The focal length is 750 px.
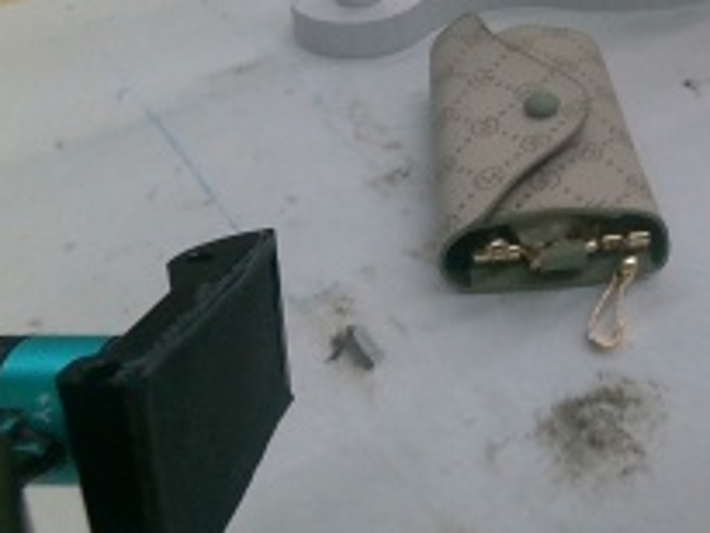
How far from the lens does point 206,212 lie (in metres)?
0.251

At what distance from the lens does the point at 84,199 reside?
0.265 m

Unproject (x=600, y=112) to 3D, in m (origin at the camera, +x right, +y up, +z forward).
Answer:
(0.075, 0.047, 0.222)

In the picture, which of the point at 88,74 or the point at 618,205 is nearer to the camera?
the point at 618,205

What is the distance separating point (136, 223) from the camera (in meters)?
0.252

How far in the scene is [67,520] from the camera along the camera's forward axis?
180 millimetres

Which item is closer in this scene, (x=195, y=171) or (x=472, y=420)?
(x=472, y=420)

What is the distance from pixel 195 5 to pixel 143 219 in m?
0.151

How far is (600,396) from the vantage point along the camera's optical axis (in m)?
0.177

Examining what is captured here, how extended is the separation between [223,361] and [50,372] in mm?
17

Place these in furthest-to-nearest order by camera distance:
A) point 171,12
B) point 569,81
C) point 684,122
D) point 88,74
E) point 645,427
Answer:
point 171,12
point 88,74
point 684,122
point 569,81
point 645,427

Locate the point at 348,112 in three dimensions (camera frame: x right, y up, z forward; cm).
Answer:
(-0.1, 5.7, 28.2)

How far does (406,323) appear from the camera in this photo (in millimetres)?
204

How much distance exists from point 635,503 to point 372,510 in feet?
0.190

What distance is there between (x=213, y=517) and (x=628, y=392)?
0.124 metres

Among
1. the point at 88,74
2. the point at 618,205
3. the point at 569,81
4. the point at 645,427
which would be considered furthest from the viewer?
the point at 88,74

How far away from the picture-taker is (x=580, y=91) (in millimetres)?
215

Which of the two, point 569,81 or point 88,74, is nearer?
point 569,81

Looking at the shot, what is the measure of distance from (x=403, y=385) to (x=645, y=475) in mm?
63

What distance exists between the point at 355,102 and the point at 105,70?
4.28 inches

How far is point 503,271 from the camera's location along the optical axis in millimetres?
206

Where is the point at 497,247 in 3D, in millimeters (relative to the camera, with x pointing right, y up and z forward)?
(39, 5, 200)

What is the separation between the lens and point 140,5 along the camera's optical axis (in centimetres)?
36.9
